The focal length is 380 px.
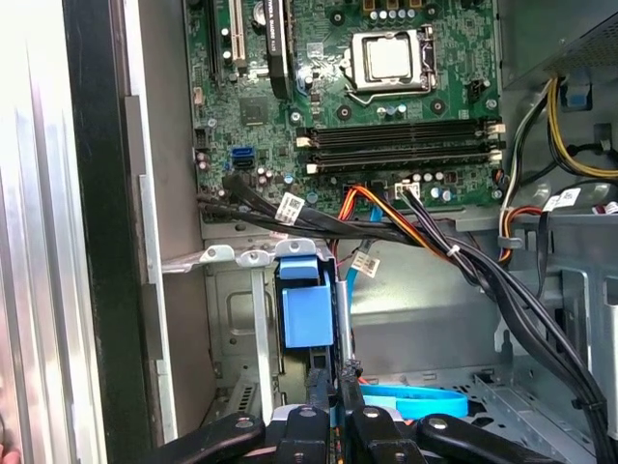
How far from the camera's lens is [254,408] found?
269mm

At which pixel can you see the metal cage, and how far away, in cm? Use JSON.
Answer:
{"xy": [233, 320], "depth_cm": 32.3}

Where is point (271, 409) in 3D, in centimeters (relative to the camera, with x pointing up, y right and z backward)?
(-7.9, -1.7, -17.3)

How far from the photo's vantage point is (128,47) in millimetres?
152

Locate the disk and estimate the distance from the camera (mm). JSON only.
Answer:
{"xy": [306, 313], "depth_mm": 168}

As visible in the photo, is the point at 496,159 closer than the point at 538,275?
No

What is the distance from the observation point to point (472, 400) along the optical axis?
0.293 meters

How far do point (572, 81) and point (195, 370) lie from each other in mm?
364

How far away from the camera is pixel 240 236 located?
12.47 inches

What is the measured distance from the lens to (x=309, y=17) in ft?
0.993

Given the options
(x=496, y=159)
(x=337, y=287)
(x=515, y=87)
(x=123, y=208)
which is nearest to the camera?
(x=123, y=208)

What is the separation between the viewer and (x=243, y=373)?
32.2 centimetres

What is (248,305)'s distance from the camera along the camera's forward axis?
32.4 cm

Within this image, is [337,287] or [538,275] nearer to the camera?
[337,287]

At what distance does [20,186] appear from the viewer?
0.320 meters

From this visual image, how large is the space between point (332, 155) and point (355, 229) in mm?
81

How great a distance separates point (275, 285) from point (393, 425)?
0.271ft

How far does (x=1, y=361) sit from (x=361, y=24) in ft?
1.354

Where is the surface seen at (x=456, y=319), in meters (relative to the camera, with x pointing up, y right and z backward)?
(-0.072, 0.128, -0.330)

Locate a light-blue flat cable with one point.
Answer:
(415, 398)
